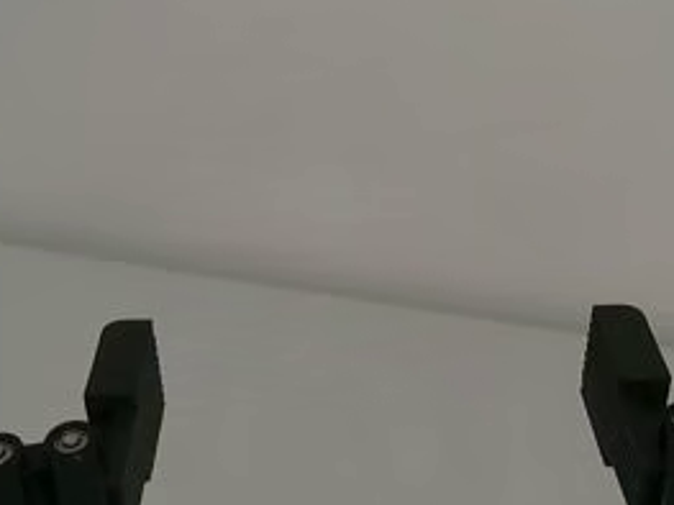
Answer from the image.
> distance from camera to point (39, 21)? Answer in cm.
45.2 centimeters
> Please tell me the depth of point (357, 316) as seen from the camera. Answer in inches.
17.4 inches
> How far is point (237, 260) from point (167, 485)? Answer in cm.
16.0 centimeters
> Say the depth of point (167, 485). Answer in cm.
35.7 centimeters
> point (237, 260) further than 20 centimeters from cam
yes
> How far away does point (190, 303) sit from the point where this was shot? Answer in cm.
45.0 centimeters
